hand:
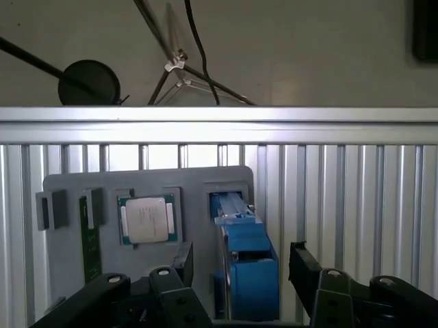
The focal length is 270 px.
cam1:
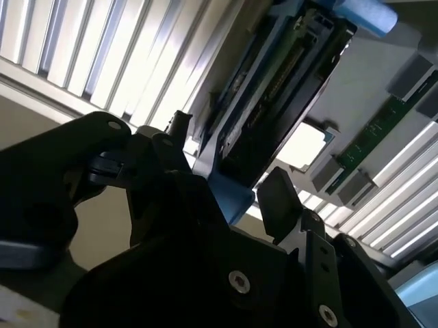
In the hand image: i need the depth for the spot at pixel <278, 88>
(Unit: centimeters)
108.3 cm
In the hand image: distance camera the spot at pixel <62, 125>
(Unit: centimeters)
26.8 cm
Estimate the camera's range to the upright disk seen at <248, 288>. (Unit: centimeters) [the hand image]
11.5 cm
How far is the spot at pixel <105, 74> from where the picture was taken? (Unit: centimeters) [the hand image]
100.9 cm
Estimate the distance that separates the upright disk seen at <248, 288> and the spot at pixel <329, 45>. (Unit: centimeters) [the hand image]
120.2 cm
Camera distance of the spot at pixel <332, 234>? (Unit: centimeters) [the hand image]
27.6 cm
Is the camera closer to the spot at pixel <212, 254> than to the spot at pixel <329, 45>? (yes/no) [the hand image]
yes
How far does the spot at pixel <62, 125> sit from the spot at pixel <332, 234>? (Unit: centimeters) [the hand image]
29.4 cm
